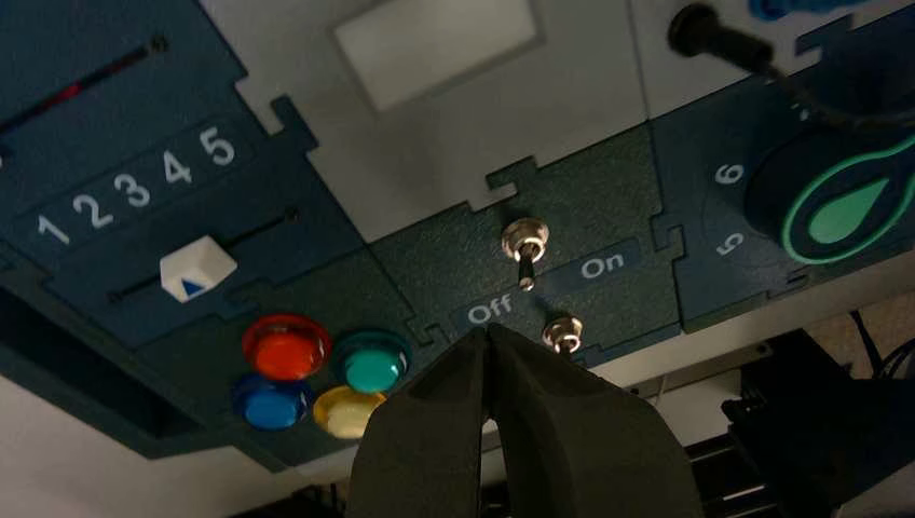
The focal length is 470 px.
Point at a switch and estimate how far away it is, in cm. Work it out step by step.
Pixel: (199, 264)
Endpoints: (185, 246), (207, 291)
Size in pixels = sqrt((207 - 185)**2 + (291 - 246)**2) = 50 px
Real size ~ 1.6 cm
Depth = focal length * real size / size in pixels = 470 * 1.6 / 50 = 15.0 cm
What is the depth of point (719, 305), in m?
0.200
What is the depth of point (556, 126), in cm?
14.2
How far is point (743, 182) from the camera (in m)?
0.164
